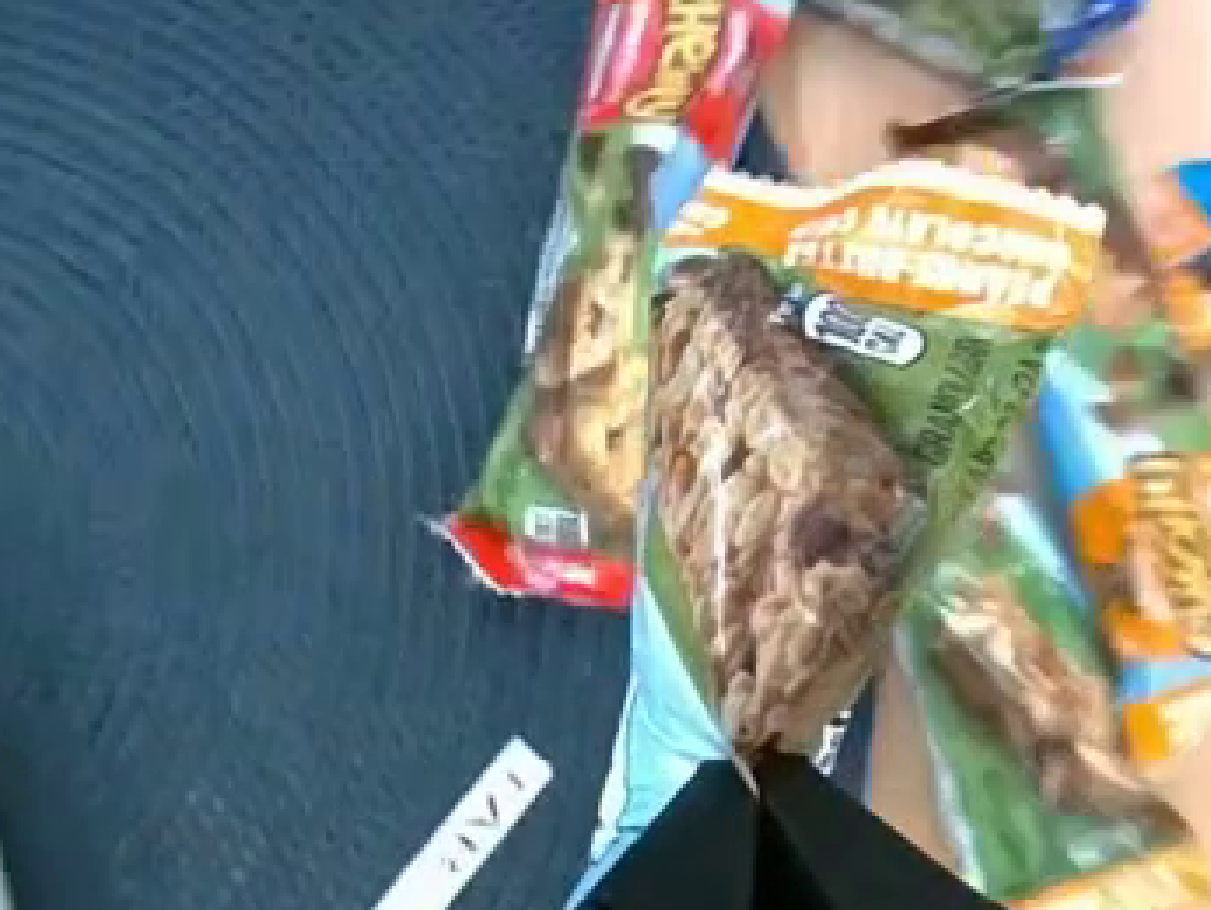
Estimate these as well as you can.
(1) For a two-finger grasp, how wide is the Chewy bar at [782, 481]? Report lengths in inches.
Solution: It measures about 0.9 inches.
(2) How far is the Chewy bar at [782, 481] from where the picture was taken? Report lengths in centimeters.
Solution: Roughly 9.9 centimeters.
